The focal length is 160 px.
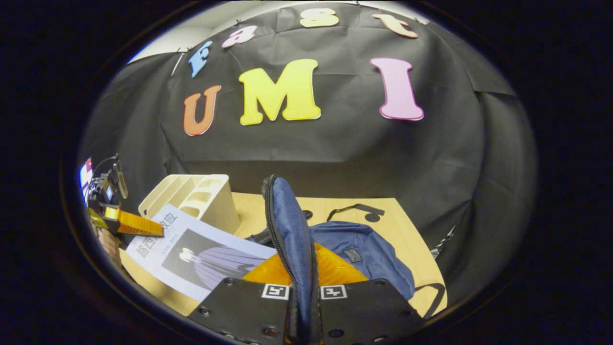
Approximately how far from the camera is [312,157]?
0.563m

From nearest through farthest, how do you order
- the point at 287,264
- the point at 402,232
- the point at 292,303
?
the point at 292,303 → the point at 287,264 → the point at 402,232

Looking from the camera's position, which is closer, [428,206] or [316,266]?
[316,266]

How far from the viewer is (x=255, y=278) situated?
0.264 feet

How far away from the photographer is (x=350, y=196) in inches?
23.72

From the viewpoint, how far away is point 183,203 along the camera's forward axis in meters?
0.320

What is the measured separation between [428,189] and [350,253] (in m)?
0.464

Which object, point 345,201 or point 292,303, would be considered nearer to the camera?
point 292,303

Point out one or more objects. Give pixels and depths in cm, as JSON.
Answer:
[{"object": "worktop", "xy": [412, 230], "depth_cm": 39.8}, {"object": "bag", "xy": [364, 254], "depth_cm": 31.1}, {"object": "shelf", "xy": [197, 201], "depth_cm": 35.5}]

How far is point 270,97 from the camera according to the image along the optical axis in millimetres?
493

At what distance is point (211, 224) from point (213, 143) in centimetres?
50.2

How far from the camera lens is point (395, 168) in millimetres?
506

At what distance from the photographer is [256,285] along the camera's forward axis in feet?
0.215

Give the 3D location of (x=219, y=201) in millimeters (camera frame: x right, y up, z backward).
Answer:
(-221, -44, -365)

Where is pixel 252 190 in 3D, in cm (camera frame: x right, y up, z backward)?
(-23.5, -1.8, -69.3)

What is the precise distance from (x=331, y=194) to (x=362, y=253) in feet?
1.099

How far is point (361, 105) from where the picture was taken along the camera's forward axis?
1.432 ft

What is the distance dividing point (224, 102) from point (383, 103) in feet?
2.105
